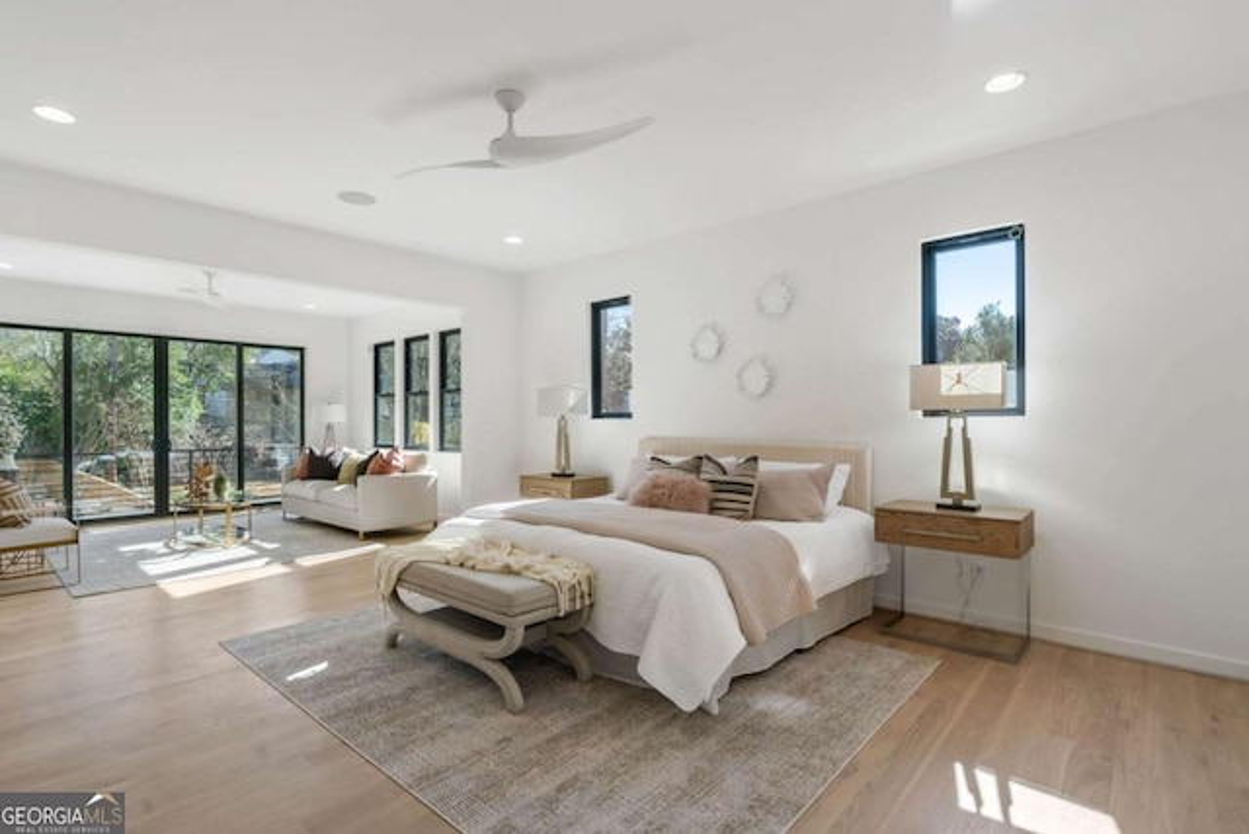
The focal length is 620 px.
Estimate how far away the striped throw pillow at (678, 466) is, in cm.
409.8
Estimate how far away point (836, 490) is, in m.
3.939
